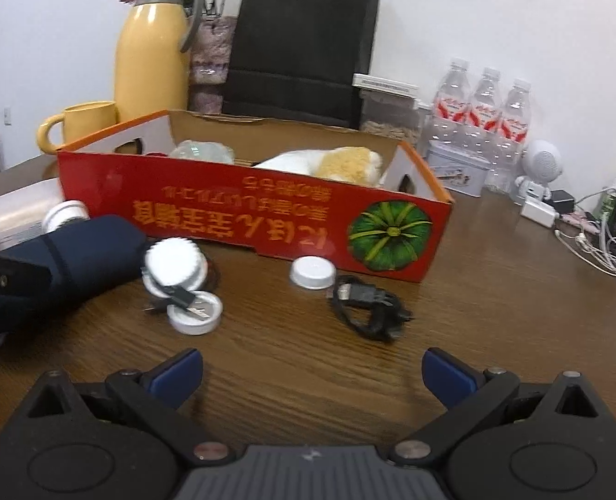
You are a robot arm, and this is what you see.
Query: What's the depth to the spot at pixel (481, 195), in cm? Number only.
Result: 52.8
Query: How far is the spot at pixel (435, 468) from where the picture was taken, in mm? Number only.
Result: 51
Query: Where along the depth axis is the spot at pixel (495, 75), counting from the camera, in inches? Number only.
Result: 19.5
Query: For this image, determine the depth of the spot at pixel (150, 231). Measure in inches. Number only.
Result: 10.2
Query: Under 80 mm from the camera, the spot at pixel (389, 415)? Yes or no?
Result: no
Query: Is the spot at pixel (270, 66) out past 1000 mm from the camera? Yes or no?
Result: no
